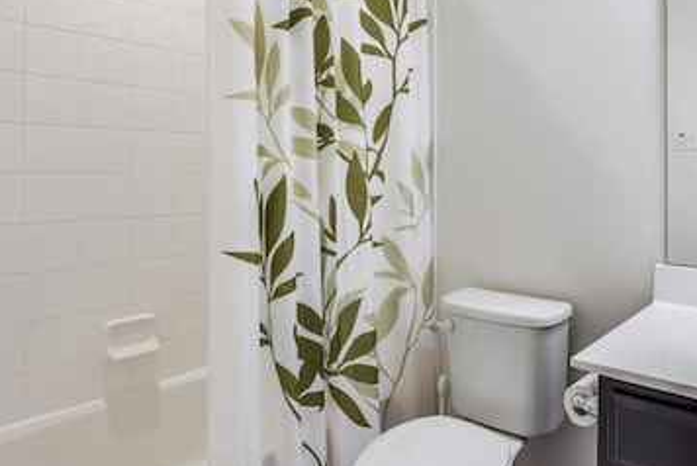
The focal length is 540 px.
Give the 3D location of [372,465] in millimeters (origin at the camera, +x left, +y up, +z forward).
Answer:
(-72, -567, 1383)

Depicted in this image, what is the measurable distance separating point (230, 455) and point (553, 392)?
897 millimetres

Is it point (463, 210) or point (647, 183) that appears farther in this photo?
point (463, 210)

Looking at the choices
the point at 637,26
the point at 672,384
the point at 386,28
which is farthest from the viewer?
the point at 386,28

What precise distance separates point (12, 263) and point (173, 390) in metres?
0.70

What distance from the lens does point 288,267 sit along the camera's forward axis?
1.48m

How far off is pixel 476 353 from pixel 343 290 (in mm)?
449

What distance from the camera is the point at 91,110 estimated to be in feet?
6.33

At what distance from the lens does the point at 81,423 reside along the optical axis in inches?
77.2

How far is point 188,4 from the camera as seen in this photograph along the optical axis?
2.13 meters

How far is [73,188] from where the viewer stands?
6.30ft

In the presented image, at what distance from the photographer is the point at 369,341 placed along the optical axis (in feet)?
5.61

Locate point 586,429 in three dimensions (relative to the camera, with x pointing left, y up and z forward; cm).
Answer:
(-74, -60, 162)

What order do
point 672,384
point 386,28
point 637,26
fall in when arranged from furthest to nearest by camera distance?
point 386,28, point 637,26, point 672,384

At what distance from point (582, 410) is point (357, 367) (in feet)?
2.38

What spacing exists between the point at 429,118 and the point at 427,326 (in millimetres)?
749

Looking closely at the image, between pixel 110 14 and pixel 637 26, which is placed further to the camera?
pixel 110 14

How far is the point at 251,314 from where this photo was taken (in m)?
1.40

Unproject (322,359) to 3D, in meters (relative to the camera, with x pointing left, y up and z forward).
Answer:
(0.06, -0.36, 1.62)

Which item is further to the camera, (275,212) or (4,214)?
(4,214)

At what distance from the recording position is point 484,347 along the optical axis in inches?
63.6

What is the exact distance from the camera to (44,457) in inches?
74.6

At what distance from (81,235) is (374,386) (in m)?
1.10
